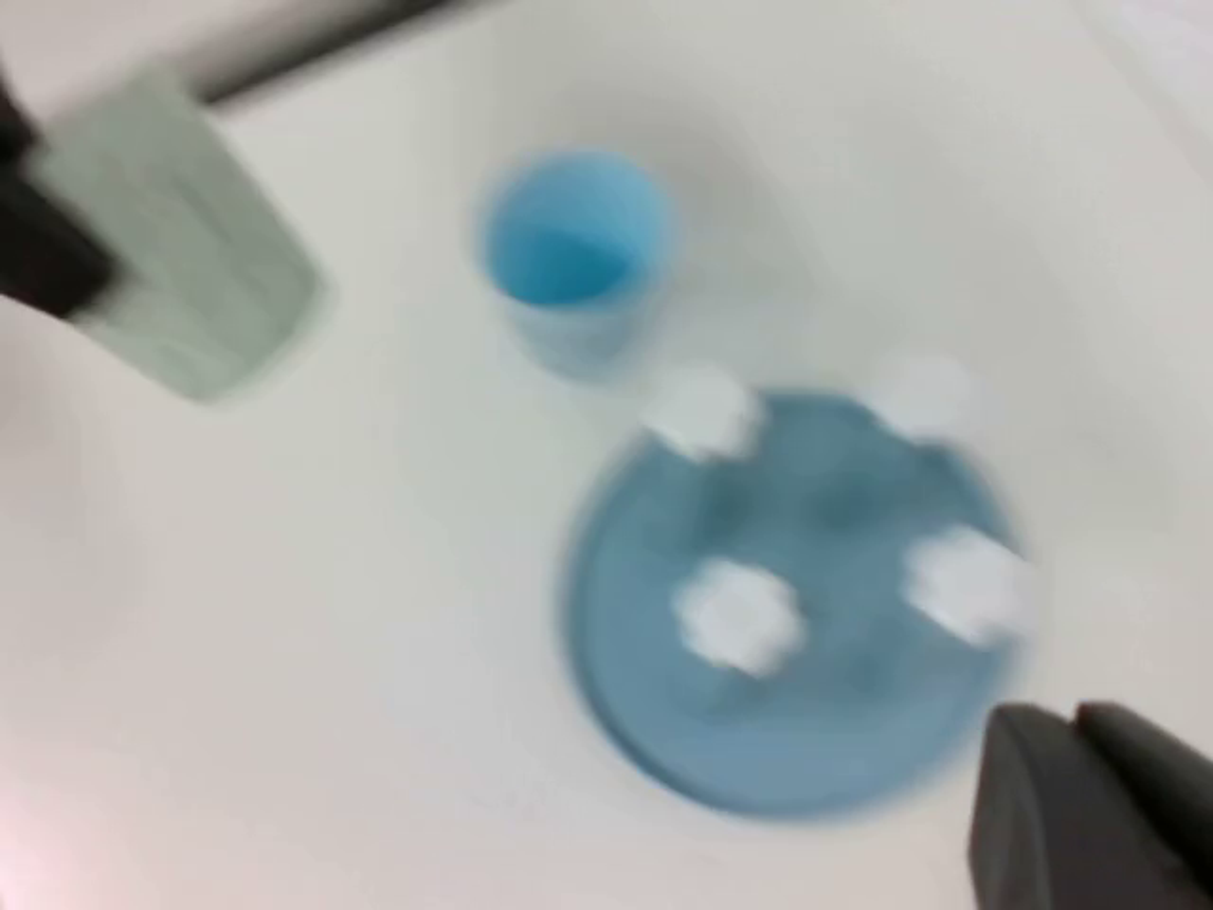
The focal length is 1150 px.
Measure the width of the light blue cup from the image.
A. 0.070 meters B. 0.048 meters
A. 0.070 meters

